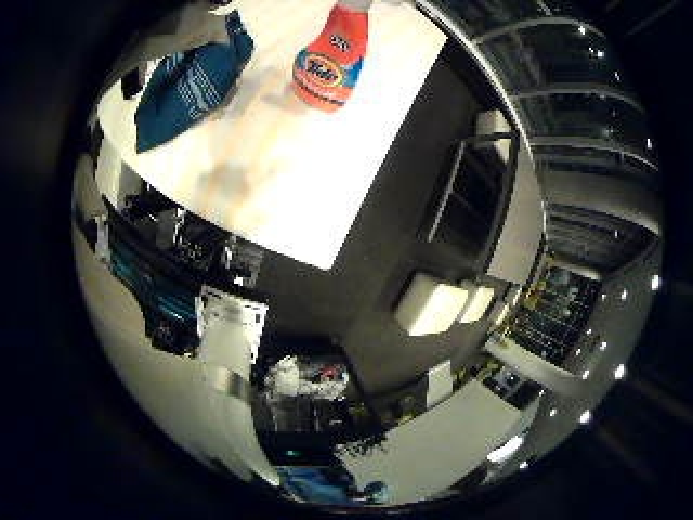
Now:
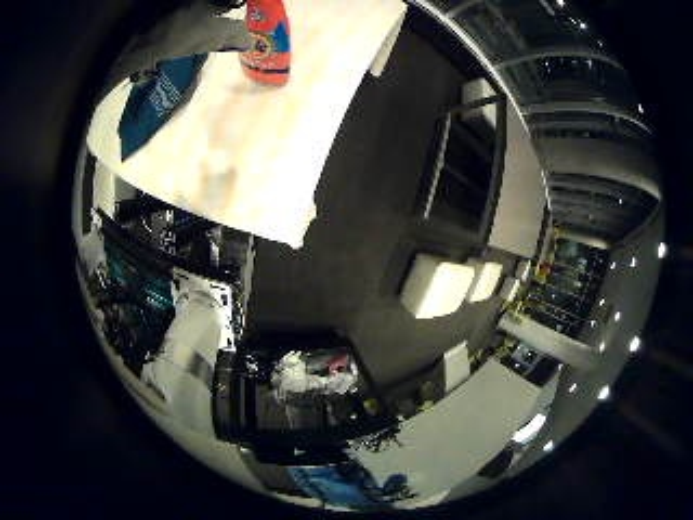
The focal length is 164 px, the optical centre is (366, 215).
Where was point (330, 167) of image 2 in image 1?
hidden
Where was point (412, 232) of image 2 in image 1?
[414, 253]
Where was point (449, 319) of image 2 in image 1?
[438, 337]
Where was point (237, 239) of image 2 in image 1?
[252, 247]
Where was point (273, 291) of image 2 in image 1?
[275, 296]
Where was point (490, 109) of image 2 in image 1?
[502, 142]
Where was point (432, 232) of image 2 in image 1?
[432, 254]
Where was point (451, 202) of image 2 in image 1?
[454, 227]
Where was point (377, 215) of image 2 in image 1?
[384, 233]
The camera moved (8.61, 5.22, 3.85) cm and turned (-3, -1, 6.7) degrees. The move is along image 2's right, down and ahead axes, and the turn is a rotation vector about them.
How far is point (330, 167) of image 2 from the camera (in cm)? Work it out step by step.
In image 1: hidden, so can't triangulate
Depth: about 98.2 cm
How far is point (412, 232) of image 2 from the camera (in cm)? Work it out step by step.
In image 1: (414, 253)
Lens distortion: small
Without the rotation = (414, 253) rotated by (3, 1, -6.7) degrees = (420, 238)
Disparity in x = 420 - 412 = 8 px, too small to triangulate
Depth: about 134.0 cm
